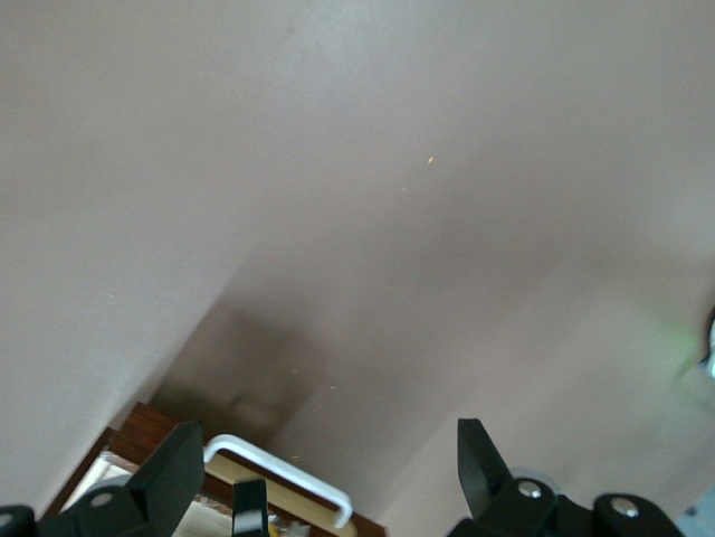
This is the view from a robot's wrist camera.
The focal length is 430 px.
Between the surface at (689, 411) and the surface at (619, 160), which is at greater depth?
Answer:
The surface at (689, 411), by depth.
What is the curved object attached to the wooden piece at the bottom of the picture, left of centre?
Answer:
A bar handle
How far away does the surface at (70, 276) sit from the point where this was shot?
Answer:
Estimated at 49.4 centimetres.
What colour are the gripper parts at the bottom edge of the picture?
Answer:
Black
How far is the surface at (525, 316) beyond the handle near (284, 470) as seen from the camera?
Answer:
Looks like 14.3 centimetres.
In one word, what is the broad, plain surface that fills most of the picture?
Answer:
Floor
In this picture, how far from the camera is the surface at (144, 128)?
Answer:
Close to 45.5 centimetres.
